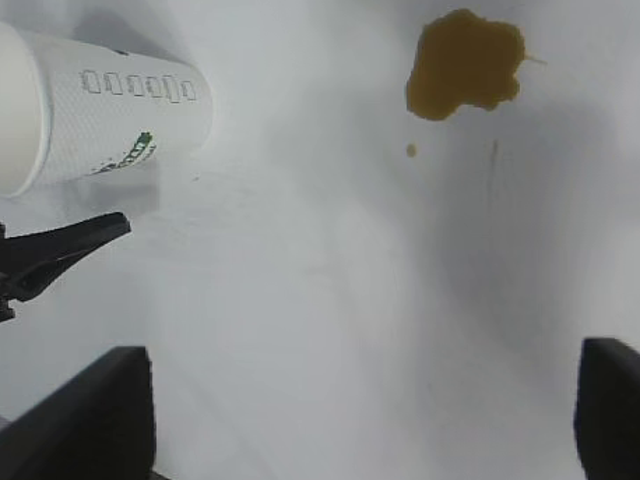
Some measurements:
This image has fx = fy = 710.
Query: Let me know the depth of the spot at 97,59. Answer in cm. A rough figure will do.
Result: Maybe 33 cm.
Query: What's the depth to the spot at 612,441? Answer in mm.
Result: About 106 mm.
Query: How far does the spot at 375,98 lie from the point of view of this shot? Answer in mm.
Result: 349 mm, roughly.
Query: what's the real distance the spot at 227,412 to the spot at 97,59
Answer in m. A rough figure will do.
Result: It's about 0.22 m.
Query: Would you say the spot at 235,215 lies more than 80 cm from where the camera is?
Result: no
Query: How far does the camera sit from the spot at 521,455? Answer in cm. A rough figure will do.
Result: Maybe 33 cm.
